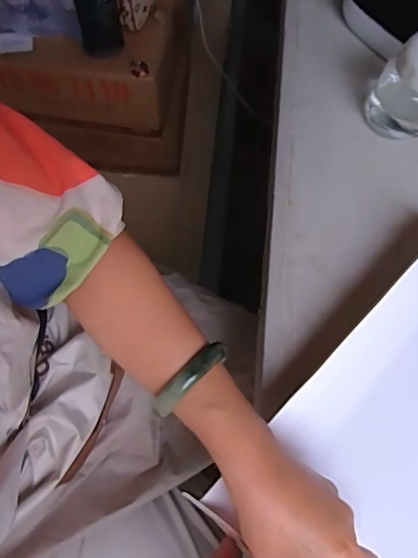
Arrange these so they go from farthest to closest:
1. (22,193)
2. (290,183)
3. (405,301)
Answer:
(290,183), (405,301), (22,193)

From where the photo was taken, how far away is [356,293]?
17.70 inches

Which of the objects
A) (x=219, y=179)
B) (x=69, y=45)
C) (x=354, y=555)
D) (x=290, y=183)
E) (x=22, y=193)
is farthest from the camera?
(x=219, y=179)

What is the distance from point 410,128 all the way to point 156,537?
528mm

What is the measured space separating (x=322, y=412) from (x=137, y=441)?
215mm

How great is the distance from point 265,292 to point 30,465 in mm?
268

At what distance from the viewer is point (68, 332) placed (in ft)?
1.52

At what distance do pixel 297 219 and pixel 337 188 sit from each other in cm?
5.9

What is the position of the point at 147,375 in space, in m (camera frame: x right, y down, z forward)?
(-0.045, 0.070, 0.332)

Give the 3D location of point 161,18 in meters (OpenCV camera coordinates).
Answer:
(-0.109, -0.592, 0.979)

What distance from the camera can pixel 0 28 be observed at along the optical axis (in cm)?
91.9

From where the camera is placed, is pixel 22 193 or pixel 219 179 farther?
pixel 219 179

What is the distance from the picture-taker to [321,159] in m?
0.50

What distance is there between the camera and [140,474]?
511 mm

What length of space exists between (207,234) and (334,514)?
1.32 m

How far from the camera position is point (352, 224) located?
474mm

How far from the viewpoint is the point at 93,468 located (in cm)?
50.6

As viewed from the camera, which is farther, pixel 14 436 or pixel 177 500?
pixel 177 500

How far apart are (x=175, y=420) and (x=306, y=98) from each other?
0.41 m

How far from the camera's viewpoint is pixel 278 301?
44.5 cm

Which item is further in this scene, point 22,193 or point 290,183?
point 290,183

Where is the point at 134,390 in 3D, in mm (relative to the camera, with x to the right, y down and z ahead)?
(-85, 125, 518)

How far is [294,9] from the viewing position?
1.911 ft
